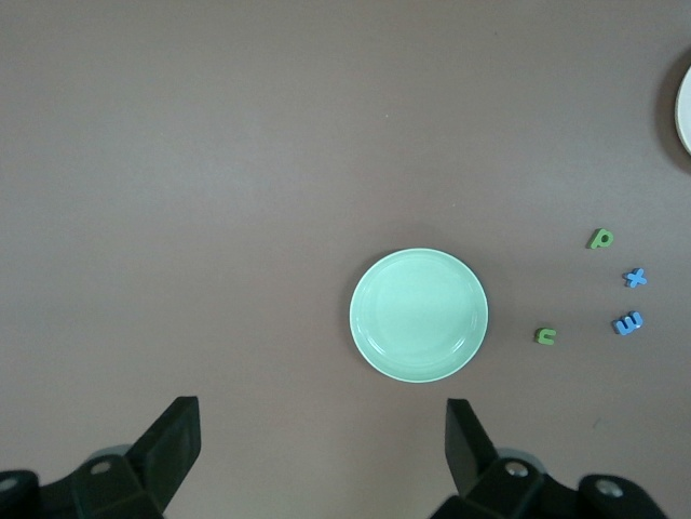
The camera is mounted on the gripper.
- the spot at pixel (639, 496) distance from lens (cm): 9.3
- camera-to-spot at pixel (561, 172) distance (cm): 60.2
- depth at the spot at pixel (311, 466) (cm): 66.7
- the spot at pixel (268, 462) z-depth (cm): 66.8
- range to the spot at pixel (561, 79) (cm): 58.6
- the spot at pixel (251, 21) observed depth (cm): 58.4
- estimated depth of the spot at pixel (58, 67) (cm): 59.7
